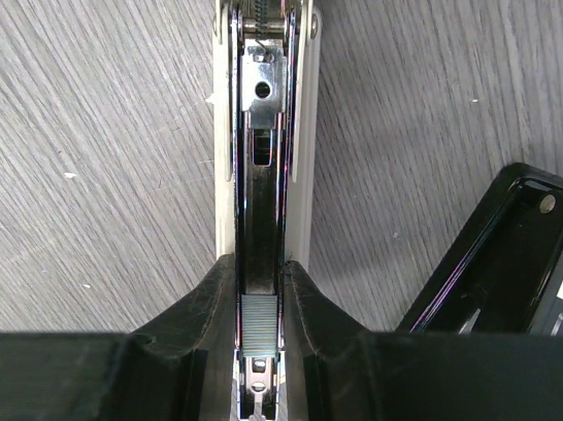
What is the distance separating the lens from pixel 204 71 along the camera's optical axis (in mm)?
130

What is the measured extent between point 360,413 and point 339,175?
0.380ft

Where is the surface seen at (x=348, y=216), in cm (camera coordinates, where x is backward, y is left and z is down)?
(-15.1, -2.5, 0.2)

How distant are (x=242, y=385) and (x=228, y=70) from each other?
101 millimetres

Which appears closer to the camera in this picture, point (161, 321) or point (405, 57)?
point (161, 321)

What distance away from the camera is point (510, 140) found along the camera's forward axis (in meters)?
0.138

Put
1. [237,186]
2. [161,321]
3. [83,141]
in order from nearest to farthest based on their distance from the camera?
[161,321], [237,186], [83,141]

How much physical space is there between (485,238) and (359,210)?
0.045m

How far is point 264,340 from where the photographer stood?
0.135 metres

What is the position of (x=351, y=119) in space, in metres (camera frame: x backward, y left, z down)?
(-0.136, -0.023, -0.030)

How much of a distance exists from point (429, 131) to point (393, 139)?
0.012 metres

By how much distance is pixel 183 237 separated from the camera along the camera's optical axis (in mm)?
155

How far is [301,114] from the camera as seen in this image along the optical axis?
11.7 cm

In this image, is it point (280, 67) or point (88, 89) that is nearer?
point (280, 67)

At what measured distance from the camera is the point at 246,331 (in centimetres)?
13.3

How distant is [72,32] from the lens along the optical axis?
12.5 centimetres

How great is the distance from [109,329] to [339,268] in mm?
105

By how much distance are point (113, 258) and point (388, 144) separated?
114mm

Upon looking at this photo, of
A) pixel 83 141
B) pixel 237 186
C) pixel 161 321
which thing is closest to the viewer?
pixel 161 321

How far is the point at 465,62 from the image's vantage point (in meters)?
0.128

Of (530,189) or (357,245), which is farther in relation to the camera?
(357,245)

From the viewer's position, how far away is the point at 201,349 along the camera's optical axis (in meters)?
0.065

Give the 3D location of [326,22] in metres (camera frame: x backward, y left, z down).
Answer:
(-0.123, -0.014, -0.057)
